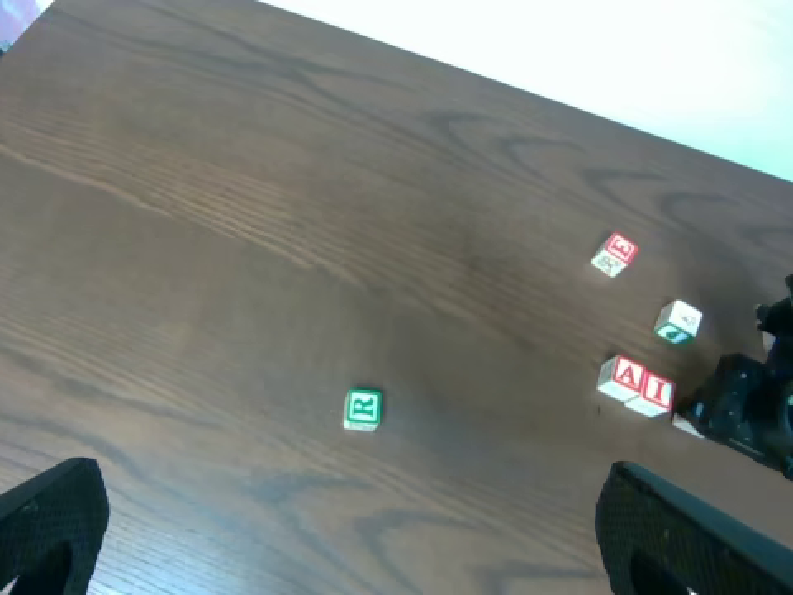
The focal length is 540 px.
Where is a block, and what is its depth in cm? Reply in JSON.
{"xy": [679, 319], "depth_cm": 53.9}
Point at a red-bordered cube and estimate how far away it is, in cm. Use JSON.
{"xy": [653, 404], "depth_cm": 50.2}
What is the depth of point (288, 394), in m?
0.504
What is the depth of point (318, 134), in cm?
63.2
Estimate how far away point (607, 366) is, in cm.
53.2
